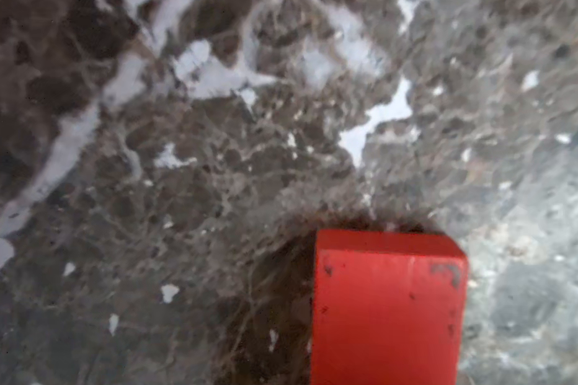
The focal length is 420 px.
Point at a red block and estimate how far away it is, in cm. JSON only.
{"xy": [389, 293], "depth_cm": 8.2}
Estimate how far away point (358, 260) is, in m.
0.08
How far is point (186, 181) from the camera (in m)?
0.10
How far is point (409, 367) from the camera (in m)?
0.09
